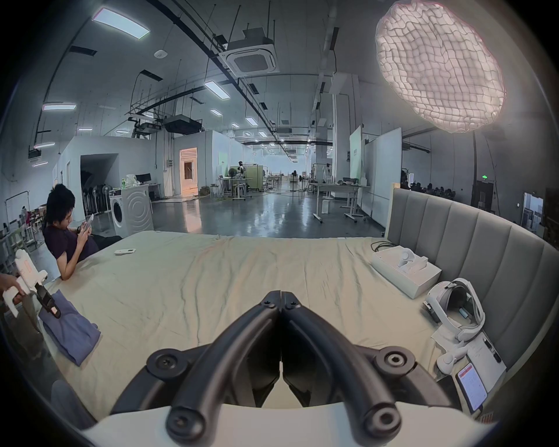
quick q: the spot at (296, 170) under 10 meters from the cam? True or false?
True
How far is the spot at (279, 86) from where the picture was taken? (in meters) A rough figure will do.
The photo places the spot at (279, 86) at a depth of 5.3 meters.
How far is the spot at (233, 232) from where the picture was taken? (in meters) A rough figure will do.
The spot at (233, 232) sits 2.7 meters from the camera.
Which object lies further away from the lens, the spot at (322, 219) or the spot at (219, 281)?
Between the spot at (219, 281) and the spot at (322, 219), the one that lies farther from the camera is the spot at (322, 219).
